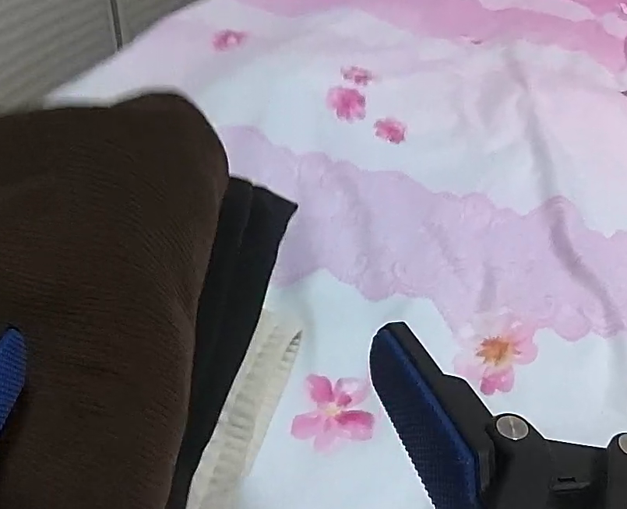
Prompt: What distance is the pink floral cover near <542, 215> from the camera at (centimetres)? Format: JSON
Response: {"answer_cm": 36}

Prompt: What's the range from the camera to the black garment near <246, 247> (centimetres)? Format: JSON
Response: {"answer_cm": 26}

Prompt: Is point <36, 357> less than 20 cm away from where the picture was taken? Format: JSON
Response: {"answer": true}

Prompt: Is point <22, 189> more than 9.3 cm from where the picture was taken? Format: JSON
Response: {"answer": true}

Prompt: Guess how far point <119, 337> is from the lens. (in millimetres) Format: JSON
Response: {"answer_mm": 126}

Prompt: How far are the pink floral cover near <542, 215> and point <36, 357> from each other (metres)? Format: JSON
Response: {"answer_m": 0.36}

